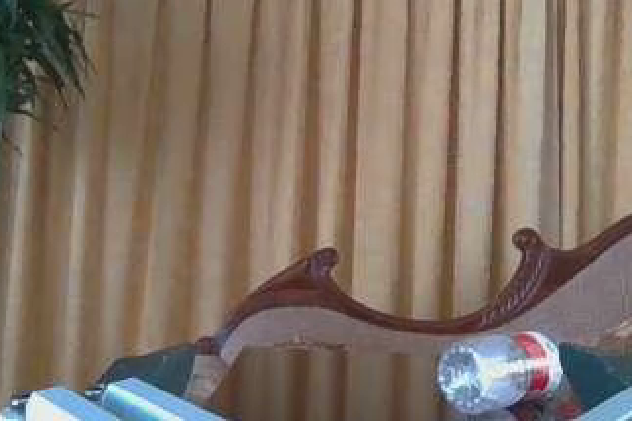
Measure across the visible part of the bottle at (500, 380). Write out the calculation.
Real size ~ 6.1 cm
Endpoints: (491, 336), (506, 407)
Size in pixels = sqrt((506 - 491)**2 + (407 - 336)**2) = 73 px
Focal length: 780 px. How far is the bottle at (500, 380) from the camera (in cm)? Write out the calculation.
Distance = focal length * real size / size in pixels = 780 * 6.1 / 73 = 65.2 cm
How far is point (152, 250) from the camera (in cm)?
263.7
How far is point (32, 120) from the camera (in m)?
2.605
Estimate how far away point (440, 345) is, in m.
2.048
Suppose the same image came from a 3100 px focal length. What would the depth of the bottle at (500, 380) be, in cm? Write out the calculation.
Distance = focal length * real size / size in pixels = 3100 * 6.1 / 73 = 259.0 cm
